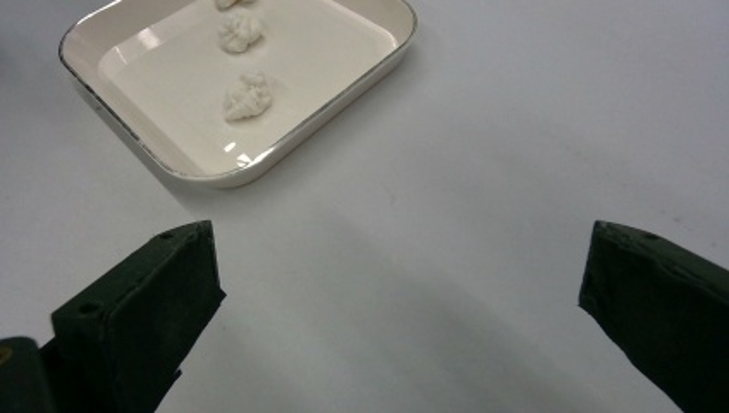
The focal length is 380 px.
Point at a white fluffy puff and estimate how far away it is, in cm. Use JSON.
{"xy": [250, 98], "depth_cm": 17.8}
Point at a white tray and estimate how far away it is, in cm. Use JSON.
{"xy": [140, 52], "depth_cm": 21.5}
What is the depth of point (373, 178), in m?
0.169
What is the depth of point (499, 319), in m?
0.136
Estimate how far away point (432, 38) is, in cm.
21.4
